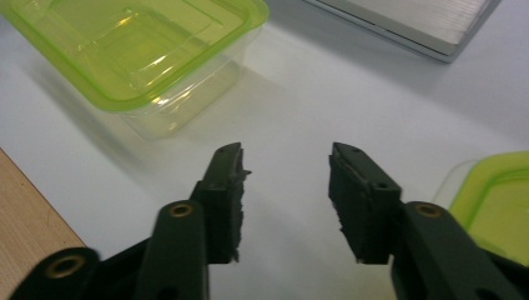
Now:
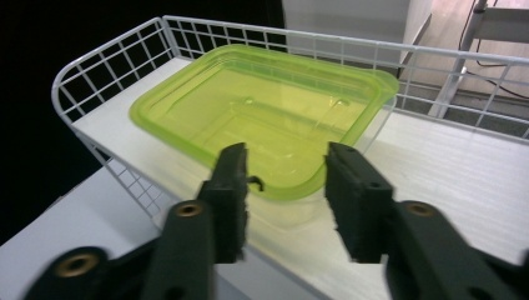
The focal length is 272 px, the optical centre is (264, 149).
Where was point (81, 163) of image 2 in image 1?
out of view
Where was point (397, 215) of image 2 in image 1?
on the gripper
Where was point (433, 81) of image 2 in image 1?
out of view
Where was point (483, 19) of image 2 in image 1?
out of view
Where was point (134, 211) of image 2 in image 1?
out of view
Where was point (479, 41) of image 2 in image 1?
out of view
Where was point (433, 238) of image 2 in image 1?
on the gripper
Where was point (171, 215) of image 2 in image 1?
on the gripper
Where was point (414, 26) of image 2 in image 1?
out of view
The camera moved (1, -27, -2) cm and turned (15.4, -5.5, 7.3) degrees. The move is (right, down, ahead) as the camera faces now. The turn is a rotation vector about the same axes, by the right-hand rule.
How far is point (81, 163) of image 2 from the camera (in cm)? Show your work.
Same point in image 1: out of view, so can't triangulate
Depth by eye: about 102.1 cm
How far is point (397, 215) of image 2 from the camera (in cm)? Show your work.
Same point in image 1: it moves with the camera, so can't triangulate
Depth by eye: about 6.8 cm
